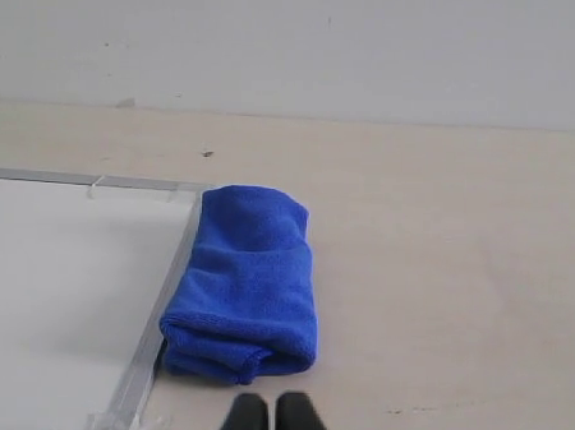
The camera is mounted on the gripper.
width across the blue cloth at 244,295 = 8.5 centimetres
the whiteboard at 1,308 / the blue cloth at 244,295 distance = 15.8 centimetres
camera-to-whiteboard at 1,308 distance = 40.3 centimetres
